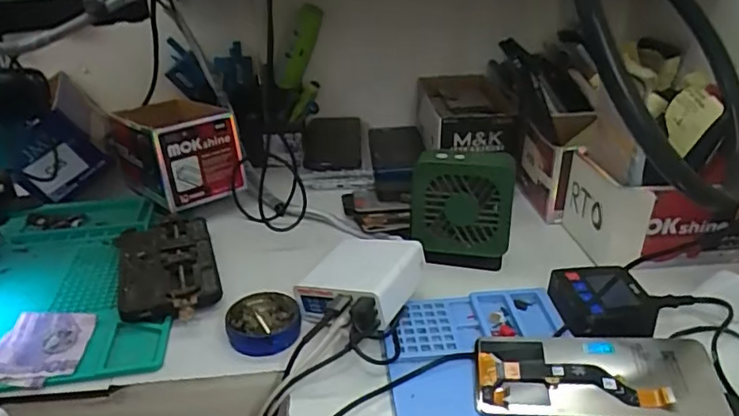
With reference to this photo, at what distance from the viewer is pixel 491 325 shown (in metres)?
0.47

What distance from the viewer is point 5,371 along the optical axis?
43.7cm

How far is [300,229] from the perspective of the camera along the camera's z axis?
62.2 centimetres

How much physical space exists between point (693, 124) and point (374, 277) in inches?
13.17

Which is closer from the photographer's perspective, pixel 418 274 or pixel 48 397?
pixel 48 397

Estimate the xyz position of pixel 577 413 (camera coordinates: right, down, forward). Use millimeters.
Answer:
(143, 141, 390)

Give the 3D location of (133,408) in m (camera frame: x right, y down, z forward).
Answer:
(-0.184, 0.156, 0.442)

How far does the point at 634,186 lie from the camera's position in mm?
521

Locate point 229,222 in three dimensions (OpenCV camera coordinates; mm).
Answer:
(-156, 16, 629)

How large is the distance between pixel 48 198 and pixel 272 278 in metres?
0.30

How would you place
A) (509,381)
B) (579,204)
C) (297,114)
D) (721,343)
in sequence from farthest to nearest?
(297,114) > (579,204) > (721,343) > (509,381)

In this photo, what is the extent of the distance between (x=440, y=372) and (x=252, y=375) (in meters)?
0.14

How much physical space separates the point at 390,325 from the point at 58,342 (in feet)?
0.90

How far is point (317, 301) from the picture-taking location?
0.47 meters

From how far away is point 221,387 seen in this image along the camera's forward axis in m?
0.44

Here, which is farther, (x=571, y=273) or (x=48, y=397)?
(x=571, y=273)

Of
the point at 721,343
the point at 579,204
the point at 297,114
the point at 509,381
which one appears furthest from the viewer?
the point at 297,114

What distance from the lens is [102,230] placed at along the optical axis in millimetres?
619

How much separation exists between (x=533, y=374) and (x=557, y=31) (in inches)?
21.60

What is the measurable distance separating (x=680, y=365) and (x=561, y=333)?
0.271 ft

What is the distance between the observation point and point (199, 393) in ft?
1.45

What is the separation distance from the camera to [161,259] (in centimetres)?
54.0

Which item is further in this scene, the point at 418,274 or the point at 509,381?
the point at 418,274
